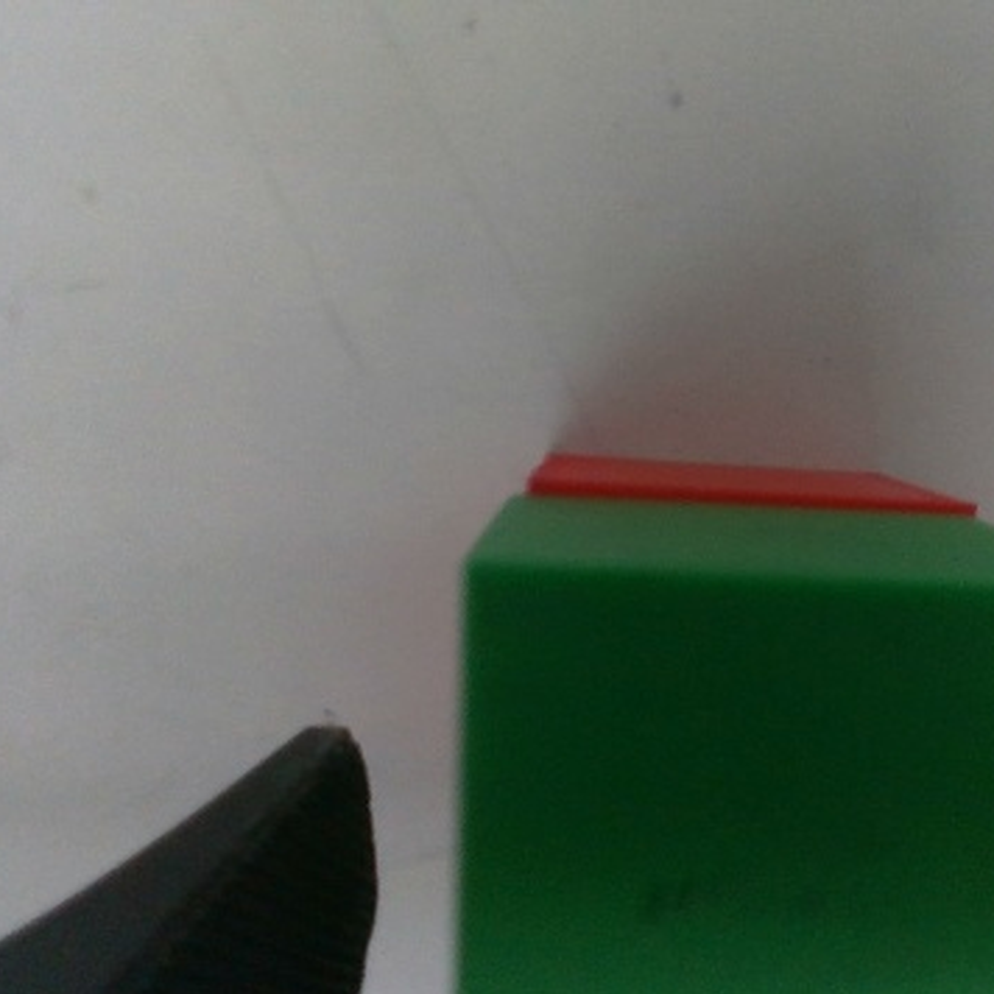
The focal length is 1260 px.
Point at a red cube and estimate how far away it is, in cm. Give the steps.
Location: (746, 487)
Edge pixels: (532, 473), (956, 498)
Apparent span = √((956 - 532)² + (498 - 473)²) = 425 px
Physical span ≈ 6.1 cm
Depth = focal length · physical span / apparent span = 1260 · 6.1 / 425 = 18.1 cm
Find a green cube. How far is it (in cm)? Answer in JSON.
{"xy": [805, 741], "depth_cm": 10.1}
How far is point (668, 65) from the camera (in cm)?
18.0
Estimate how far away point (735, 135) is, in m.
0.182
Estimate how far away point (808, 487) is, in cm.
17.0
